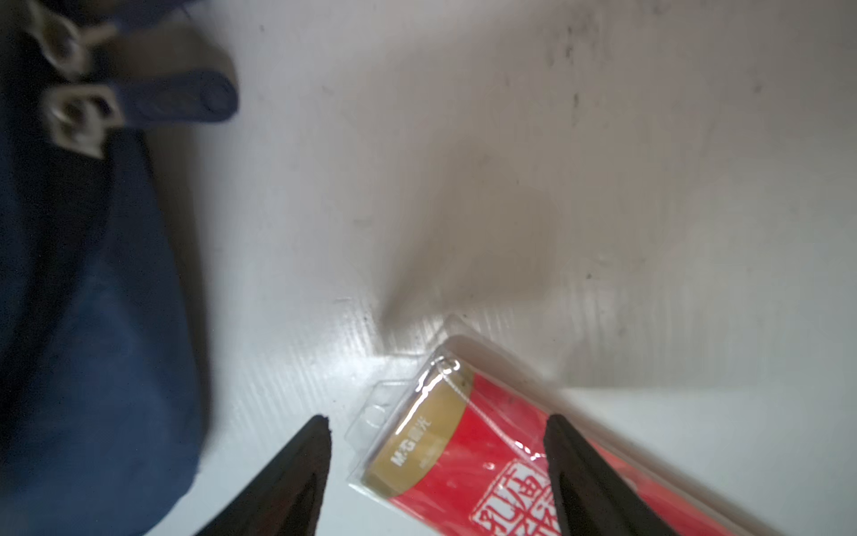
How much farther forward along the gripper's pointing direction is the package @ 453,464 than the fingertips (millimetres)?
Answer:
12
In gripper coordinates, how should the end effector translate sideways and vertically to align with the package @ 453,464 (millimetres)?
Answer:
right by 8, down by 35
